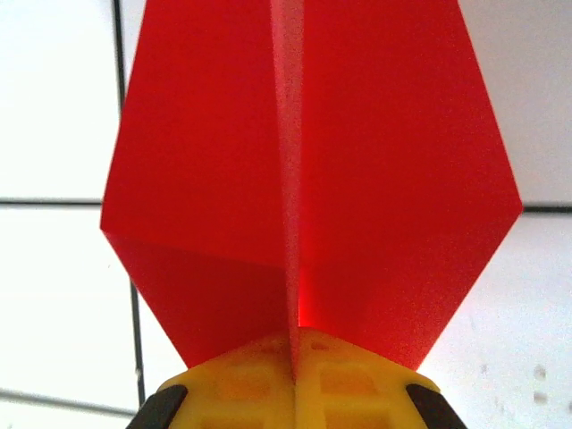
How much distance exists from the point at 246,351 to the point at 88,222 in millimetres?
117

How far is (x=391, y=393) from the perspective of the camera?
6.0 centimetres

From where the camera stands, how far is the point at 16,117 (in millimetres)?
159

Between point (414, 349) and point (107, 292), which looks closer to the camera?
point (414, 349)

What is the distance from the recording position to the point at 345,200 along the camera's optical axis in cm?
7.5

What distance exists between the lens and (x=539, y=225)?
12.0cm

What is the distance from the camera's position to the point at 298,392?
0.201 feet

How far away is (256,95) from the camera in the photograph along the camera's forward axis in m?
0.076

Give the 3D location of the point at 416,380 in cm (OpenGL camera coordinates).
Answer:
(2.4, -3.0, -6.5)

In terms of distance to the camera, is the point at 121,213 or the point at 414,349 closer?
the point at 121,213

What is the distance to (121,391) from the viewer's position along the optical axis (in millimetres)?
166

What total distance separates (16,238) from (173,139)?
0.467ft

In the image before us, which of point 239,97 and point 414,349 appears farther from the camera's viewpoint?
point 414,349

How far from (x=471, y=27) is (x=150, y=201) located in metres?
0.117

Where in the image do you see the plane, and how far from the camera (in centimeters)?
[384,170], 7.5 centimeters

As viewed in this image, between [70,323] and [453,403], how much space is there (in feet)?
0.563

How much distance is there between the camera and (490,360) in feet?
0.421

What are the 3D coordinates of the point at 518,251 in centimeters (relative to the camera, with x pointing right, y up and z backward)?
(8.1, -1.2, -12.2)
